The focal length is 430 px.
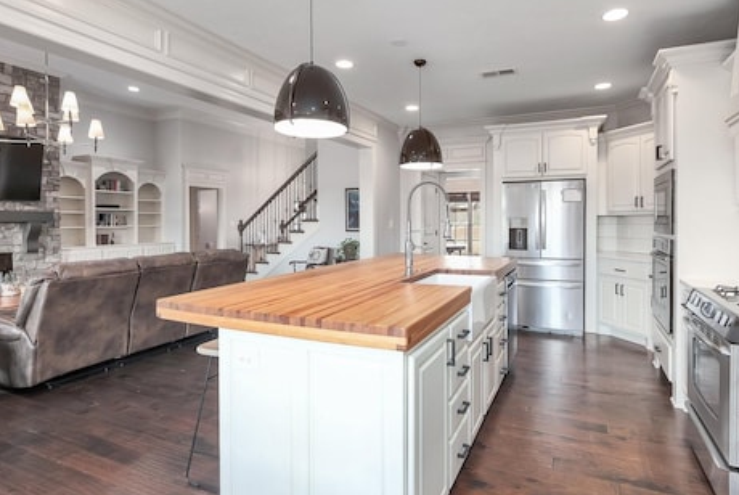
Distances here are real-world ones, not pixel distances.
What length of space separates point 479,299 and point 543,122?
3462 millimetres

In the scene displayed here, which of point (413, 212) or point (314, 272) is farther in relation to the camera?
point (413, 212)

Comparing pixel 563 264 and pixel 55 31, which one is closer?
pixel 55 31

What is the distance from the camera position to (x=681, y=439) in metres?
2.60

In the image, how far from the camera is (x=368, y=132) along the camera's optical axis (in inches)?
225

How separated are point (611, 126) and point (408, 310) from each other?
201 inches

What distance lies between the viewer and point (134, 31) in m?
2.87

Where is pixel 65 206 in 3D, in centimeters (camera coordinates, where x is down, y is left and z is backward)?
(-67, 469, -697)

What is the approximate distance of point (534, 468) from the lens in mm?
2342

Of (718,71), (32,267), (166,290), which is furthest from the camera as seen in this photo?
(32,267)

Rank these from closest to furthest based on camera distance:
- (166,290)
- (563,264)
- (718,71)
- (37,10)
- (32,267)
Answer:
(37,10)
(718,71)
(166,290)
(563,264)
(32,267)

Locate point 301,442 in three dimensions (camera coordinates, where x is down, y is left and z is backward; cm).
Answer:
(73, 25, -167)

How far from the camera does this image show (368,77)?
14.3ft

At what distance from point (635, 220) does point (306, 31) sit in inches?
167

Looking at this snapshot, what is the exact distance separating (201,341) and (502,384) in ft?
10.8

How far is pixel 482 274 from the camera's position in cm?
302

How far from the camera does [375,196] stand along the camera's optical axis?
5.95 metres

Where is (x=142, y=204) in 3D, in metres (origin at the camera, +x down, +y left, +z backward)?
(-0.80, 4.06, -7.99)

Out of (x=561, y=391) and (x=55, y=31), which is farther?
(x=561, y=391)

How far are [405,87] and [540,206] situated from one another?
2.17m

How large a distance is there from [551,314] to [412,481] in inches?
162

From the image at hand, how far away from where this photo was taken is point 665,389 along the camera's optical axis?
334cm

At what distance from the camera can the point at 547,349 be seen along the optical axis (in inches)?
177
